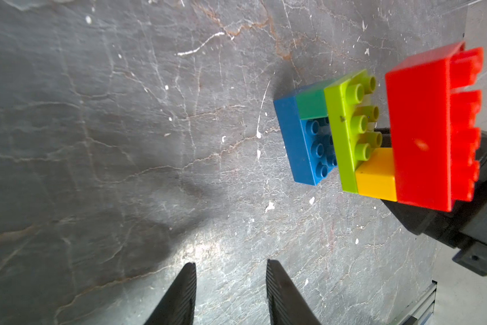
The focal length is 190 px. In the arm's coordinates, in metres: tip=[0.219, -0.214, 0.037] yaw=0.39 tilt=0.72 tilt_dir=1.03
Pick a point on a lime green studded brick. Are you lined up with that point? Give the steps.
Lime green studded brick: pixel (356, 141)
Spot straight below the gripper: (206, 252)
Error right in the image ≈ 0.070 m
Error up in the image ≈ 0.063 m
Image right, in the arm's axes = (cos(yaw), sin(yaw)) = (cos(0.39), sin(0.39)) = (0.925, 0.380)
Image up, in the arm's axes = (-sin(yaw), cos(yaw)) = (-0.380, 0.925)
Move = error right * image right + error up * image up = 0.070 * (0.925, 0.380) + 0.063 * (-0.380, 0.925) = (0.041, 0.085) m
Target = tip + move = (0.219, -0.214) + (0.041, 0.085) = (0.260, -0.129) m
Distance to move = sqrt(0.041^2 + 0.085^2) = 0.094 m
Lined up (within 0.02 m)? 0.094 >= 0.02, so no
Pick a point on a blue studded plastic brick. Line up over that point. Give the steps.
Blue studded plastic brick: pixel (306, 134)
Spot straight below the gripper: (206, 252)
Error right in the image ≈ 0.065 m
Error up in the image ≈ 0.067 m
Image right, in the arm's axes = (cos(yaw), sin(yaw)) = (cos(0.39), sin(0.39)) = (0.925, 0.380)
Image up, in the arm's axes = (-sin(yaw), cos(yaw)) = (-0.380, 0.925)
Move = error right * image right + error up * image up = 0.065 * (0.925, 0.380) + 0.067 * (-0.380, 0.925) = (0.035, 0.087) m
Target = tip + move = (0.219, -0.214) + (0.035, 0.087) = (0.254, -0.127) m
Distance to move = sqrt(0.035^2 + 0.087^2) = 0.094 m
Lined up to begin with (within 0.02 m)? 0.094 >= 0.02, so no
